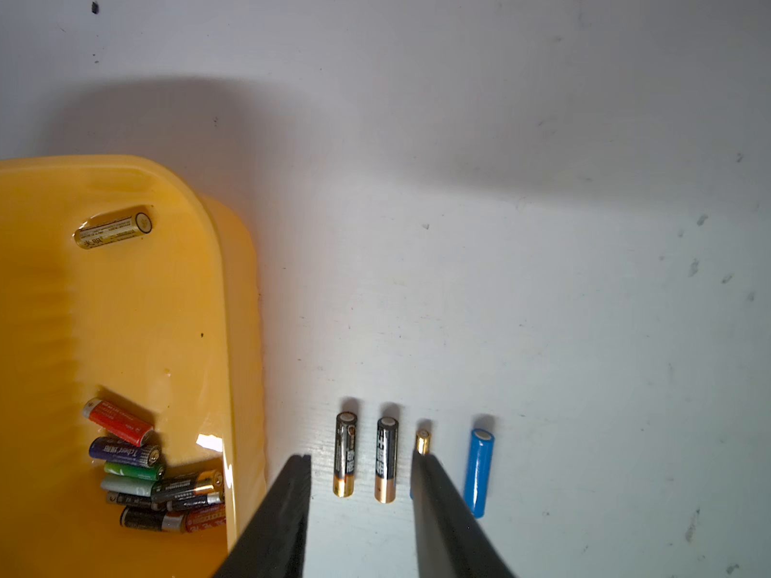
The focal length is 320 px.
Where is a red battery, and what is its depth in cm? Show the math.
Position in the image: (101, 412)
Edges: (86, 404), (147, 438)
Apparent size = sqrt((147 - 86)**2 + (438 - 404)**2) = 70 px
Physical size ~ 4.9 cm
Distance = focal length * physical size / apparent size = 320 * 4.9 / 70 = 22.4 cm
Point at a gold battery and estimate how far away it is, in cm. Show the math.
Position in the image: (95, 235)
Edges: (75, 240), (151, 220)
Apparent size = sqrt((151 - 75)**2 + (240 - 220)**2) = 79 px
Physical size ~ 5.1 cm
Distance = focal length * physical size / apparent size = 320 * 5.1 / 79 = 20.7 cm
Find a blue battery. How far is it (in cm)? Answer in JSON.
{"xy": [480, 438], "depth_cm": 19.6}
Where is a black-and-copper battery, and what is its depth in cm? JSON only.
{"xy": [345, 424], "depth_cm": 20.4}
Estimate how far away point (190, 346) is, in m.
0.222
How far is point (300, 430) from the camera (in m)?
0.221
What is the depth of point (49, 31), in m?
0.215
